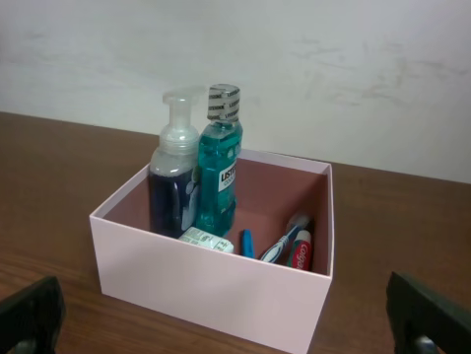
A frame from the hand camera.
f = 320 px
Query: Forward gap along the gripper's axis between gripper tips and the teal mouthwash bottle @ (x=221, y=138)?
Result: 9.0 in.
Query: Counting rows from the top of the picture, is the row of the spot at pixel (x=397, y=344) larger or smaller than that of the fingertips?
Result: Larger.
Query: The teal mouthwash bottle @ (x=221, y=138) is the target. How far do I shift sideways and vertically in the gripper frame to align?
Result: 0.1 in to the right / 1.0 in down.
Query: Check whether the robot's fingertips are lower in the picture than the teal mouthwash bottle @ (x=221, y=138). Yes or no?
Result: Yes.
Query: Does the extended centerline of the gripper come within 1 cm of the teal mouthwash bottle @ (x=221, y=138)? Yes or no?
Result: No.
